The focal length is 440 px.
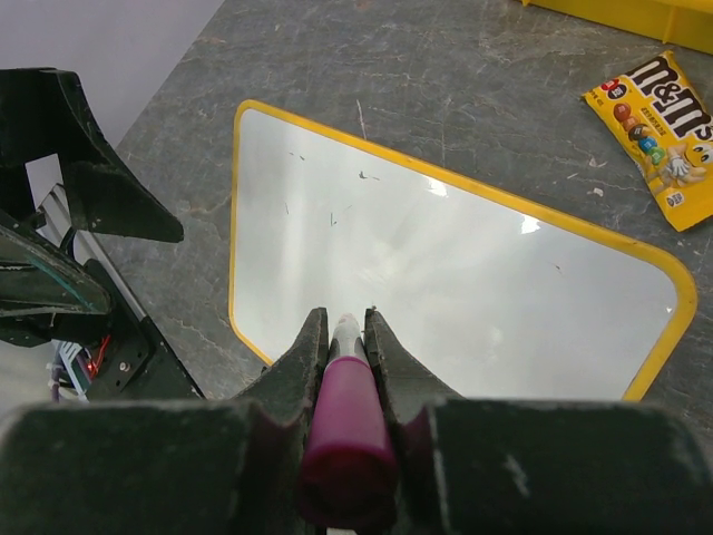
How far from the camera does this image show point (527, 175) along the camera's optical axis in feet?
1.15

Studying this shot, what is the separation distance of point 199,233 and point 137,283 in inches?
4.19

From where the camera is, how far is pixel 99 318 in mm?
488

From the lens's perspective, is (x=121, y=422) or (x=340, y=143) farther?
(x=340, y=143)

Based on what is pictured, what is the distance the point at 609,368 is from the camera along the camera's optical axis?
0.19 meters

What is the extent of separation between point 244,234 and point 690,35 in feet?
1.19

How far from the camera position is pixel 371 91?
0.46 metres

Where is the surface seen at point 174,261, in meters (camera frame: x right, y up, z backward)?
(-0.212, 0.008, -0.511)

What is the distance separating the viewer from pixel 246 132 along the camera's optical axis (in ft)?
1.04

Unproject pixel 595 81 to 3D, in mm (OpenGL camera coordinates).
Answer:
(196, 151, -350)

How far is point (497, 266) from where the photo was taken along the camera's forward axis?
0.21 metres

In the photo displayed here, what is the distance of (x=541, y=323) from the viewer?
8.26 inches

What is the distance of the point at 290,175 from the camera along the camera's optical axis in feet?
0.97

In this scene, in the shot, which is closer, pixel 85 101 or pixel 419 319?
pixel 419 319

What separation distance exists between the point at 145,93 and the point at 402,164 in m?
0.61

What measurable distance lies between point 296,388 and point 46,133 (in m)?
0.28

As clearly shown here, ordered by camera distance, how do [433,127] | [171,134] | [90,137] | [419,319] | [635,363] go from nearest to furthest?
[635,363]
[419,319]
[90,137]
[433,127]
[171,134]

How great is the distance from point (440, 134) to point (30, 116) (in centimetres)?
31.0

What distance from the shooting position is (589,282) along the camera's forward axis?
18.9 centimetres

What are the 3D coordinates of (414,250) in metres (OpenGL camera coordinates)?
(0.033, 0.010, -0.240)

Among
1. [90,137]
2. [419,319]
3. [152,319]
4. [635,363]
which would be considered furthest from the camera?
[152,319]

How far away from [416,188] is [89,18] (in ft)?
2.08

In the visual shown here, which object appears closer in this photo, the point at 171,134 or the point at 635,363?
the point at 635,363
